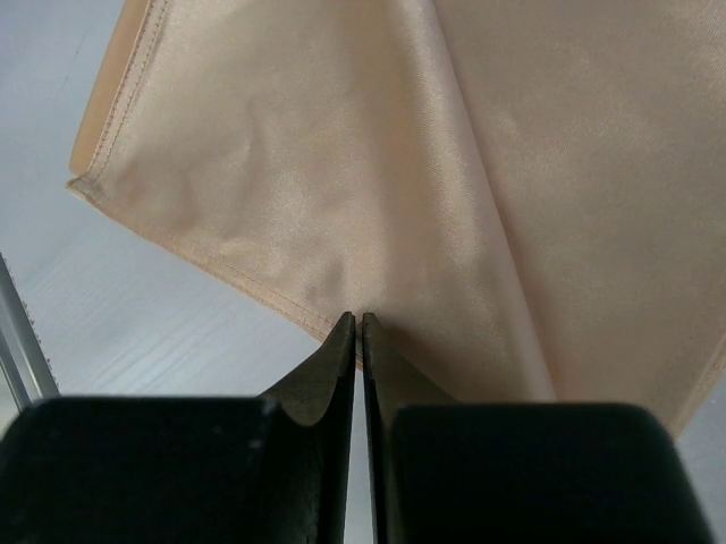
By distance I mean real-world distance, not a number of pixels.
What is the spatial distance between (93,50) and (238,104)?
9.6cm

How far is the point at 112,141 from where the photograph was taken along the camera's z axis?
194 mm

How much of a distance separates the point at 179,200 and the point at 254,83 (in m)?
0.055

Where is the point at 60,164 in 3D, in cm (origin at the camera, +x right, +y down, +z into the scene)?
(-14.8, -5.2, 21.4)

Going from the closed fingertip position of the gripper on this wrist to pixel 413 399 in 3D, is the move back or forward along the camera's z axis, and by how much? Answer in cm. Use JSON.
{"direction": "back", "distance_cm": 7.0}

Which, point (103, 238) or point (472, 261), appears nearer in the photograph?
point (472, 261)

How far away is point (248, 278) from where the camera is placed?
0.169m

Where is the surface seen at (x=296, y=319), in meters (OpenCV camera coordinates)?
(-0.024, 0.017, 0.160)

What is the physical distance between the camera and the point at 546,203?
131 mm

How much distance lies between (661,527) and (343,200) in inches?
5.38

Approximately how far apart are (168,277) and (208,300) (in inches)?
0.92

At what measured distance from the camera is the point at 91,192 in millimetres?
200

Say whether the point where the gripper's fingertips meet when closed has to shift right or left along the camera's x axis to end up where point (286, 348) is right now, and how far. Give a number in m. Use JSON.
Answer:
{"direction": "left", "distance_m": 0.026}

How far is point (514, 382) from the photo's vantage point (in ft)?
0.433

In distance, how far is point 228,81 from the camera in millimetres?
174

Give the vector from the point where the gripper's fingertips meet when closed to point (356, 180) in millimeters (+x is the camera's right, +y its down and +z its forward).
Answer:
(0, -49, 5)

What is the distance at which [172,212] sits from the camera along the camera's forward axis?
0.182 meters

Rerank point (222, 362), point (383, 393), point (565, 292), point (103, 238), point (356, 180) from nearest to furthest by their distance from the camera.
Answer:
1. point (383, 393)
2. point (565, 292)
3. point (356, 180)
4. point (222, 362)
5. point (103, 238)

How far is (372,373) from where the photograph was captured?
0.094 m

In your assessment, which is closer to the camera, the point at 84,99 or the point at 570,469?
the point at 570,469

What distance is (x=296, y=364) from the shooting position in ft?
0.534

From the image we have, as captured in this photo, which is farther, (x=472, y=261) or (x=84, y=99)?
(x=84, y=99)

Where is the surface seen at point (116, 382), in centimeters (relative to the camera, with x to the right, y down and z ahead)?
(-11.1, 4.9, 19.6)

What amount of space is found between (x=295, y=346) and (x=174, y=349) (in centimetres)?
5.8

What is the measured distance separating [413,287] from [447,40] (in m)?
0.081

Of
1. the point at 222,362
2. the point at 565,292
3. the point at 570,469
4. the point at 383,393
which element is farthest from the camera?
the point at 222,362

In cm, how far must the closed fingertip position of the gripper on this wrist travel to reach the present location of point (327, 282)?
1.9
